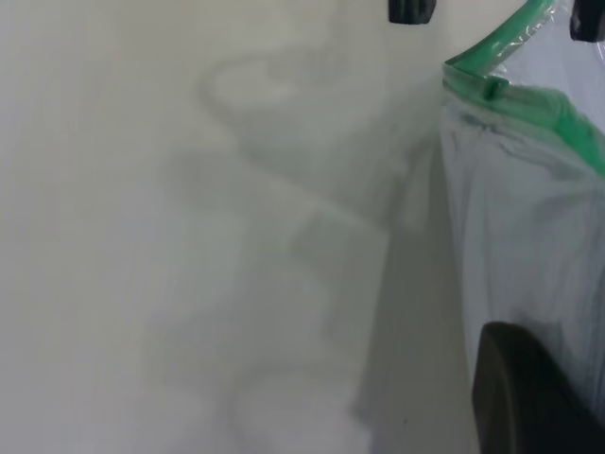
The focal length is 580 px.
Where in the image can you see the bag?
(510, 236)

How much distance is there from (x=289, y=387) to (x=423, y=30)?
217mm

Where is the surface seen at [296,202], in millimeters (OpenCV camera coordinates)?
(-6, -15, 280)

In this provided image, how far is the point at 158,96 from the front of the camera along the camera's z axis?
1.026 feet

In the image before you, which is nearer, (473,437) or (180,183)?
(473,437)

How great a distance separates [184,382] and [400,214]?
4.87 inches

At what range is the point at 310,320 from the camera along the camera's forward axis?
0.823 feet

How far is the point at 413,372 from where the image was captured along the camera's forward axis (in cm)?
23.9

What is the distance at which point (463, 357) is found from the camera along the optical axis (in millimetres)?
242

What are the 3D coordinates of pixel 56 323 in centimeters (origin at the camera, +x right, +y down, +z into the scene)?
(-10.9, 3.8, 25.1)

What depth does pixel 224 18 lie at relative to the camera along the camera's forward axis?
34.1 cm

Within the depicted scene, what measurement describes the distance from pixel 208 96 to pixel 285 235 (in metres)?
0.096

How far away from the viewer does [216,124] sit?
0.995 feet

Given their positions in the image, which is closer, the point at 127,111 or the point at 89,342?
the point at 89,342

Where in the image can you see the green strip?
[514, 24]

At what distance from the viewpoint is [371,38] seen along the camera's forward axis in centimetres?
33.3

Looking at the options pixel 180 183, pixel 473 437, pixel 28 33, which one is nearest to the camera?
pixel 473 437

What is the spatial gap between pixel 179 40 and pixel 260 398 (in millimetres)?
210

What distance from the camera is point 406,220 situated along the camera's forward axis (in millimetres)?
274
